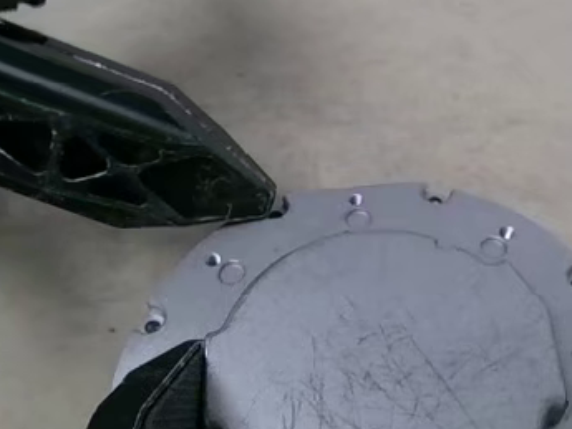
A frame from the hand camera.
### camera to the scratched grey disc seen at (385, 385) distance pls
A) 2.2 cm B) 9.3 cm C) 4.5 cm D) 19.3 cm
B)

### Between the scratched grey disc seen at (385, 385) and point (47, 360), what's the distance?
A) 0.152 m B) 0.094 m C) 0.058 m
B)

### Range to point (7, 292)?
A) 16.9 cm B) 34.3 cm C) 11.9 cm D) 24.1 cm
A)

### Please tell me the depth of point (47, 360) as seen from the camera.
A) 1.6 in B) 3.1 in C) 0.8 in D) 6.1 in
D)

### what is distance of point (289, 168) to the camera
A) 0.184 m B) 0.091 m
A)

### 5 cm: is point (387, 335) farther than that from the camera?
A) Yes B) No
A)

